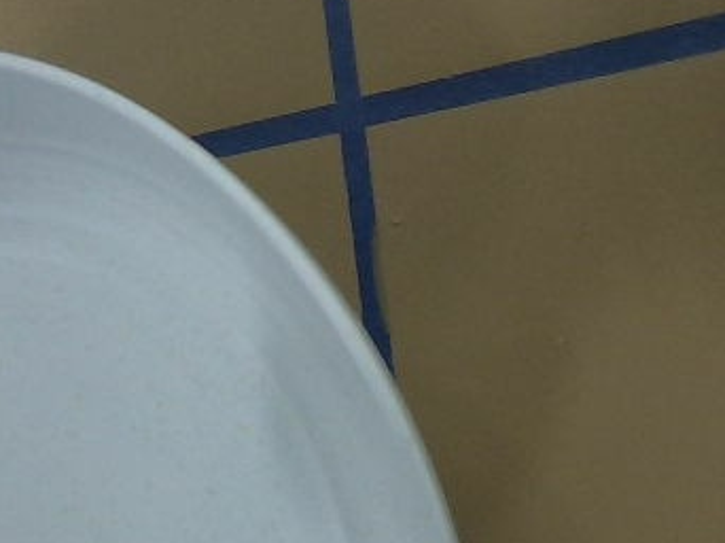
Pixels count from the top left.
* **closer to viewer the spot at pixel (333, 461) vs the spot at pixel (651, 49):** spot at pixel (333, 461)
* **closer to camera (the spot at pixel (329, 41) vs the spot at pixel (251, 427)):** spot at pixel (251, 427)
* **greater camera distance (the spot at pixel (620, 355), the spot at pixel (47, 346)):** spot at pixel (620, 355)
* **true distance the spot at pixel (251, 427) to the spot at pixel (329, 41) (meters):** 0.17
